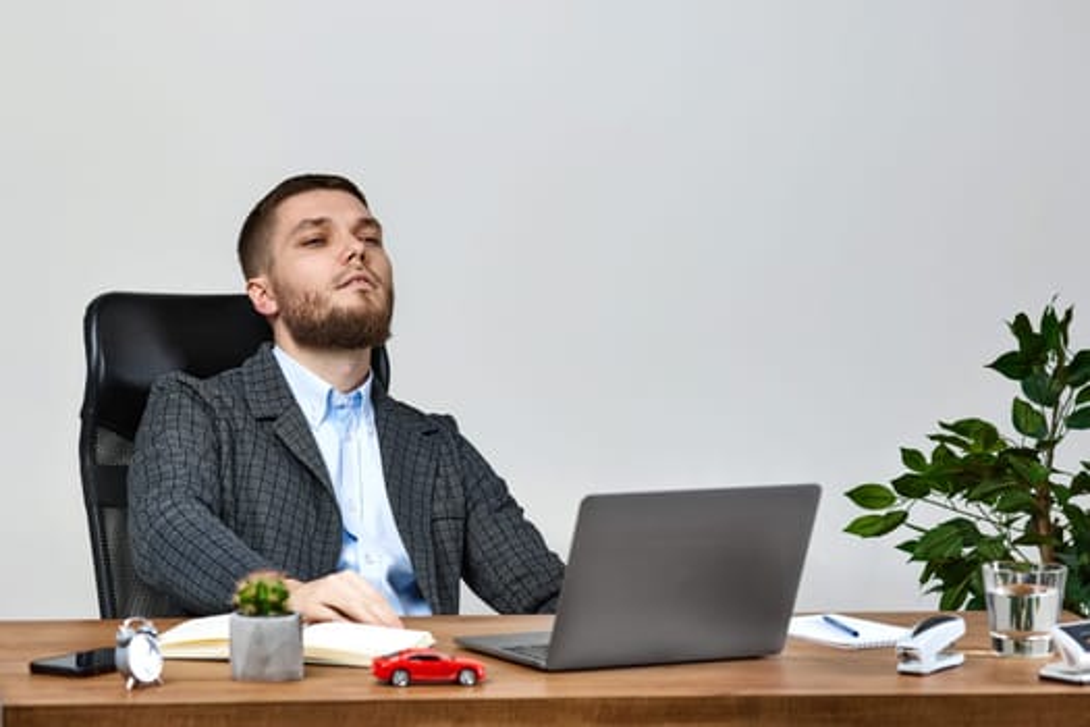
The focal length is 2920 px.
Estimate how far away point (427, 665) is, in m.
2.970
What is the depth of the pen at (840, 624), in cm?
334.8
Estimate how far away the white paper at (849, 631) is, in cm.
333.4
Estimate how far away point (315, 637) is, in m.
3.125
